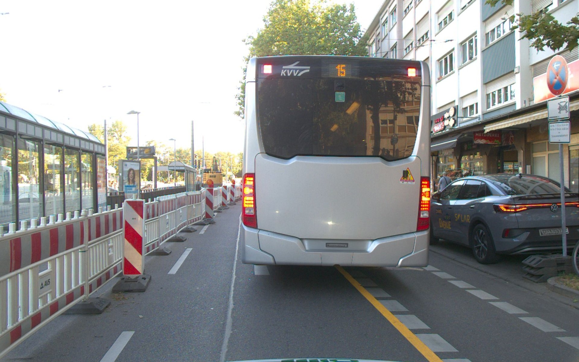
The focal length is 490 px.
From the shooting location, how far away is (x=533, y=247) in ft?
27.2

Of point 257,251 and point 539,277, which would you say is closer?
point 257,251

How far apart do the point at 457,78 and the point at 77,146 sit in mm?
20300

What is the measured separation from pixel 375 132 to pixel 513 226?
370 centimetres

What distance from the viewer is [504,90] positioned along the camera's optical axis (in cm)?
2129

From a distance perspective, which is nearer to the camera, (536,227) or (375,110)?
(375,110)

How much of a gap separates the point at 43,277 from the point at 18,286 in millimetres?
458

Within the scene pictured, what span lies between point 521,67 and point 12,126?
58.6ft

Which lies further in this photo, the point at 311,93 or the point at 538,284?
the point at 538,284

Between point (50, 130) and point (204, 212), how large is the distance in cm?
687

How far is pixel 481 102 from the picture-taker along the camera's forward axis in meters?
23.0

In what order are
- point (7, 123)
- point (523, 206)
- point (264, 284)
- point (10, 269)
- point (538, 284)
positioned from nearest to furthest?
1. point (10, 269)
2. point (264, 284)
3. point (538, 284)
4. point (523, 206)
5. point (7, 123)

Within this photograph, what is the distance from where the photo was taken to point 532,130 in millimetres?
19199

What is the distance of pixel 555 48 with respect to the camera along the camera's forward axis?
712cm

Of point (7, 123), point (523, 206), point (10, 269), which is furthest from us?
point (7, 123)

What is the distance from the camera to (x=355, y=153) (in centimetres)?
629

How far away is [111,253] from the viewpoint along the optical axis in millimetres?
6709

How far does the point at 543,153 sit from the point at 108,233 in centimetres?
1727

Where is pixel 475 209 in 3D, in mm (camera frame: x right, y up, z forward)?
(3466, -580, 9307)

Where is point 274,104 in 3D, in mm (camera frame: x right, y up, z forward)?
(-262, 912, 6366)

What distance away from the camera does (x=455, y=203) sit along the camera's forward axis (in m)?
10.3

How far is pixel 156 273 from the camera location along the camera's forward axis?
7.61 m

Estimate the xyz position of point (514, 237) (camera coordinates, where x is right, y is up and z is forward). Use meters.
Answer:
(3.78, -0.98, 8.37)
